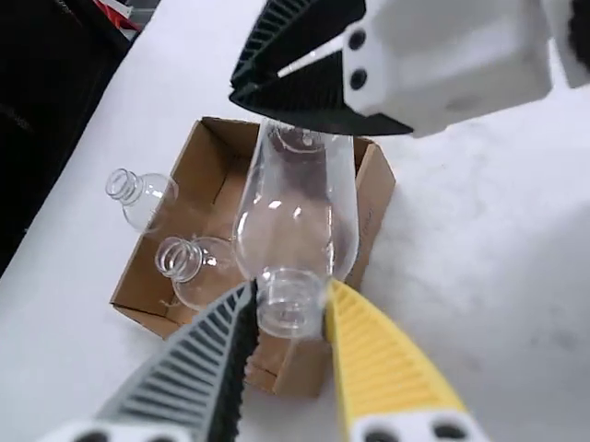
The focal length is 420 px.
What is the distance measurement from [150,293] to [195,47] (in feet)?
0.969

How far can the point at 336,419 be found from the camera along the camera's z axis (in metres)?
0.252

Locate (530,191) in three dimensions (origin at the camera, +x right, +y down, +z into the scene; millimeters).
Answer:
(140, -18, 249)

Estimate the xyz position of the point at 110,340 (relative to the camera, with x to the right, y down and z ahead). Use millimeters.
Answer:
(-160, 103, 362)

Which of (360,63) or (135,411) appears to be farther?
(360,63)

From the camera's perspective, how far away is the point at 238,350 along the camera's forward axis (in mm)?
100

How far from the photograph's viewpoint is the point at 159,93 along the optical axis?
471 millimetres

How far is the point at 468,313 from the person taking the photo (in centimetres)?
24.0

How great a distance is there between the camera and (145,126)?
1.510ft

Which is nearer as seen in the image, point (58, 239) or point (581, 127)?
point (581, 127)

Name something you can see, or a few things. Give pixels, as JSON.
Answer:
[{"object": "clear bottle", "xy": [297, 213]}]

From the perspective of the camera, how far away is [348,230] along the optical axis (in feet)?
0.458

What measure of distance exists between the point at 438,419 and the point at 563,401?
0.569ft

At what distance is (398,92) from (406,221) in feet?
0.586

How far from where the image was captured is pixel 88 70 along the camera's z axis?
2.000ft

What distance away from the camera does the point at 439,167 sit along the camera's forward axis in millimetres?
282

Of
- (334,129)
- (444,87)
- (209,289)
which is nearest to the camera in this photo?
(444,87)

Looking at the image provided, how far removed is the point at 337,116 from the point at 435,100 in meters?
0.030
